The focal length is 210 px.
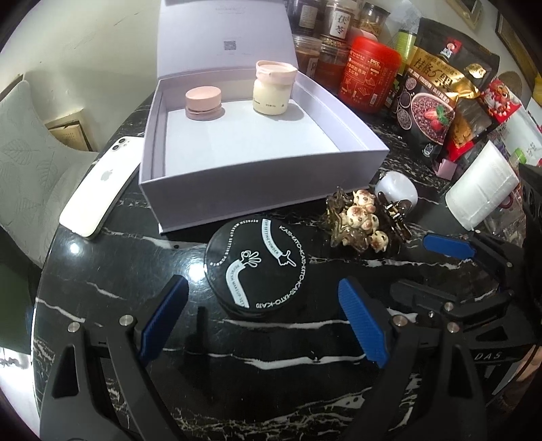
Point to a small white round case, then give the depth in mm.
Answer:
(396, 190), 178 mm

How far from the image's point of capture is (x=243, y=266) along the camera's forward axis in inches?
4.90

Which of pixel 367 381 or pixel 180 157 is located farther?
pixel 180 157

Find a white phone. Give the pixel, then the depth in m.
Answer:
[102,187], 0.174 m

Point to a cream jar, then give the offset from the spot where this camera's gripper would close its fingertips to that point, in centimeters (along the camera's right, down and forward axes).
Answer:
(273, 88), offset (1.2, -20.7, 11.0)

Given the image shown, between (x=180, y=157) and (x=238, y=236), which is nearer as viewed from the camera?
(x=238, y=236)

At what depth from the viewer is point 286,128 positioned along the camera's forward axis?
0.264 metres

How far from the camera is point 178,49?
0.217 metres

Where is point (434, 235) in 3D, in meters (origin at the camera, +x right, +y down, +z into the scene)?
(0.168, 0.018, 0.154)

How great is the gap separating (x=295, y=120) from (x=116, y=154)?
0.250 meters

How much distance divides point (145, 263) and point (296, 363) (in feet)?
0.458

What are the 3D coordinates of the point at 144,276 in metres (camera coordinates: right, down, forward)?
(-0.095, 0.047, 0.142)

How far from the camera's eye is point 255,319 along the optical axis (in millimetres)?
137

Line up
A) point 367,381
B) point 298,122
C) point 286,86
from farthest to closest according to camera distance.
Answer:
point 298,122 → point 286,86 → point 367,381

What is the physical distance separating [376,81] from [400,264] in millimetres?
325

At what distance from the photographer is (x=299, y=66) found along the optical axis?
0.973 feet

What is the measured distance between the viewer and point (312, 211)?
0.194m

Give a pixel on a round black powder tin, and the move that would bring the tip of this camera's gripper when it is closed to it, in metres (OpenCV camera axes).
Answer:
[259,268], offset (-0.003, -0.004, -0.005)

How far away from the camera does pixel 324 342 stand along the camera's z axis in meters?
0.130

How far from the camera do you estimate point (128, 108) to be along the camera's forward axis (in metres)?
0.517

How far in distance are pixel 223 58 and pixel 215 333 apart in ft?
1.123

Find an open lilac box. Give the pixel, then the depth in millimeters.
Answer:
[237, 200], 164 millimeters

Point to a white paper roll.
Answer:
(481, 190)
